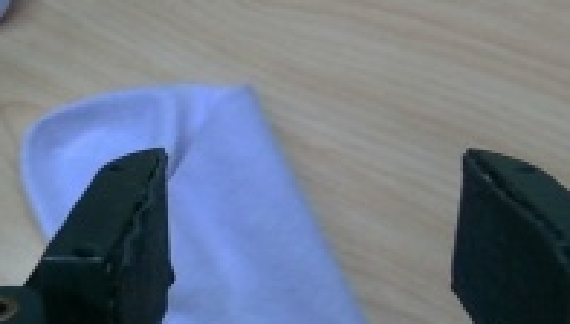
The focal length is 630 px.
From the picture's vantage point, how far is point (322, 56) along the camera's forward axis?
8.89 inches

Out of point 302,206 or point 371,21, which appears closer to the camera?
point 302,206

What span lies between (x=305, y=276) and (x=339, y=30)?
0.337 ft

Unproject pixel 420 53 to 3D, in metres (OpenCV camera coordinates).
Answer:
(0.048, -0.039, 0.226)

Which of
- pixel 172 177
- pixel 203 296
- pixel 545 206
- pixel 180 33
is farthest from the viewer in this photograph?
pixel 180 33

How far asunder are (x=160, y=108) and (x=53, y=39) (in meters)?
0.066

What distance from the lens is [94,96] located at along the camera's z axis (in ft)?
0.699

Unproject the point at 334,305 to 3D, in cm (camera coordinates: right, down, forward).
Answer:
(1.3, 3.7, 16.6)

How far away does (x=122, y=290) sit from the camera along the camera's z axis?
0.071 meters

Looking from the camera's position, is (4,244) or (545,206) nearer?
(545,206)

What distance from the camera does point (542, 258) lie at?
2.98 inches

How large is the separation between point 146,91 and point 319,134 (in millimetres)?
59

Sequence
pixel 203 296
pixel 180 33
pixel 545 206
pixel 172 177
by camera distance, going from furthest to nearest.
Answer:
1. pixel 180 33
2. pixel 172 177
3. pixel 203 296
4. pixel 545 206

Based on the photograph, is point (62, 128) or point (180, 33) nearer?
point (62, 128)

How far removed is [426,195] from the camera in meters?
0.189

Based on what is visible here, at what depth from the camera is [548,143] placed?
7.88 inches

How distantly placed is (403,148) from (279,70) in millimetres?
53

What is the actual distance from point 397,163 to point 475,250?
0.106 meters

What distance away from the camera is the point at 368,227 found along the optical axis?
0.184m

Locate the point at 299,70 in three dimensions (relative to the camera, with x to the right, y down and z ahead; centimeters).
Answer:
(0.5, -3.2, 22.2)

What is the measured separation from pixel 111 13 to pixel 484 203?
7.60 inches

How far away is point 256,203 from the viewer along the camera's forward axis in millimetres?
183

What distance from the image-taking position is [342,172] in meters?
0.195
